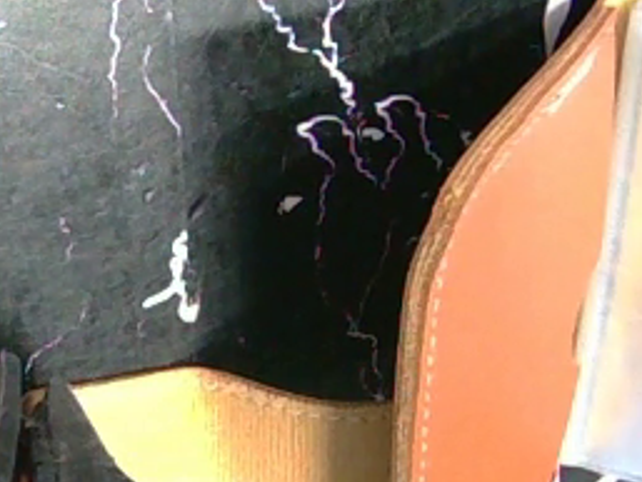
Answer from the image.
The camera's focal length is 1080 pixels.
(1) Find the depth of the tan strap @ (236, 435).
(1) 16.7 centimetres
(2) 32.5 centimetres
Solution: 1
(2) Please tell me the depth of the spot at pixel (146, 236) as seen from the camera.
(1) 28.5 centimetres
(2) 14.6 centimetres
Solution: 2
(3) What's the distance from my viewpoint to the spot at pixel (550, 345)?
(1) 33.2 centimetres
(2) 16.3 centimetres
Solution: 2
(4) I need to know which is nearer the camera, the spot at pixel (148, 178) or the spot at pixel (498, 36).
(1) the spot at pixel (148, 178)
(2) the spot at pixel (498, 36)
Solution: 1
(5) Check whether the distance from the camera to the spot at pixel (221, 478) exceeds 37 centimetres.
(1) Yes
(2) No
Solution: 2
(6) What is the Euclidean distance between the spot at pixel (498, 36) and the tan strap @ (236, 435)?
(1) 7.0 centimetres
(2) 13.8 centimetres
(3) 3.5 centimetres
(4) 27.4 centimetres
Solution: 1
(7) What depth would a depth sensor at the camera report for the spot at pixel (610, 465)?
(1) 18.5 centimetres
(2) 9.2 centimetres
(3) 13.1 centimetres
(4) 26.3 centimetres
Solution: 1
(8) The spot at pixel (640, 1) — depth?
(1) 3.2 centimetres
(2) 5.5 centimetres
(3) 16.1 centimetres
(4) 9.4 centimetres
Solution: 3
